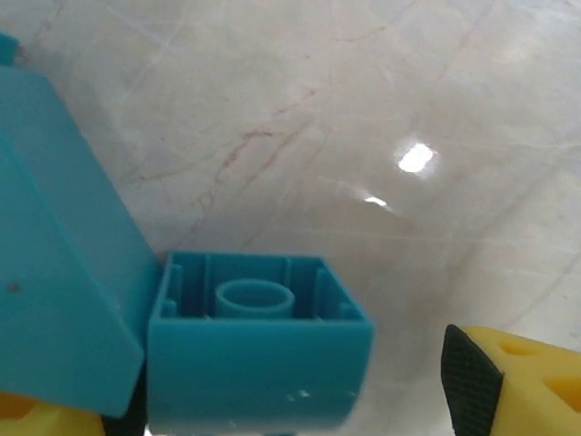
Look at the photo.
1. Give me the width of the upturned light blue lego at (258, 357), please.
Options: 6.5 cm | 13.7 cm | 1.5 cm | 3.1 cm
3.1 cm
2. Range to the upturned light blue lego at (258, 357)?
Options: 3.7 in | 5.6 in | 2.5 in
2.5 in
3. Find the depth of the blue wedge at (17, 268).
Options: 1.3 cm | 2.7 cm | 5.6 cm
5.6 cm
